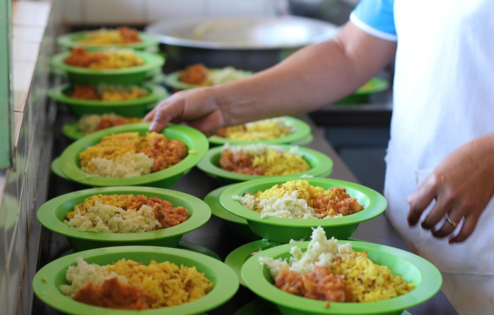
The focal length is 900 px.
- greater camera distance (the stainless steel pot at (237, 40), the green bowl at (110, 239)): the stainless steel pot
